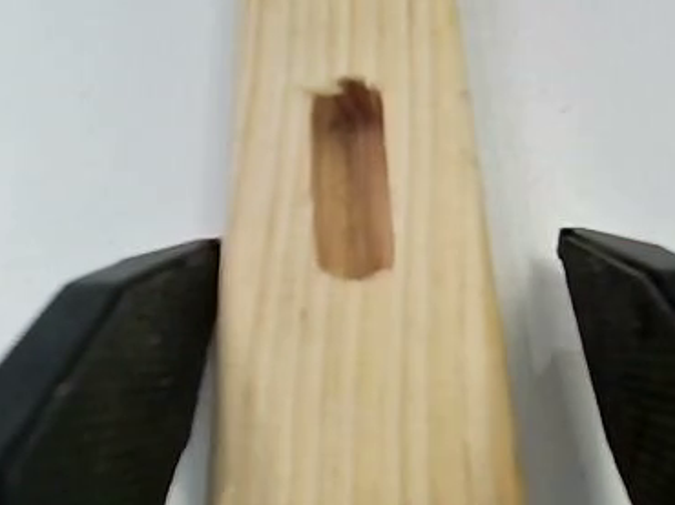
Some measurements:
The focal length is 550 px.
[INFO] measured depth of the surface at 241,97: 9.5 cm
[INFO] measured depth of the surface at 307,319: 7.9 cm
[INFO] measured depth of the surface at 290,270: 8.2 cm
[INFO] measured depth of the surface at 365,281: 8.0 cm
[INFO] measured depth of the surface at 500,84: 12.3 cm
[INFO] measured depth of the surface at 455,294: 7.8 cm
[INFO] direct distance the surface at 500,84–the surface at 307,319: 7.7 cm
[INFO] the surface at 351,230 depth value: 8.6 cm
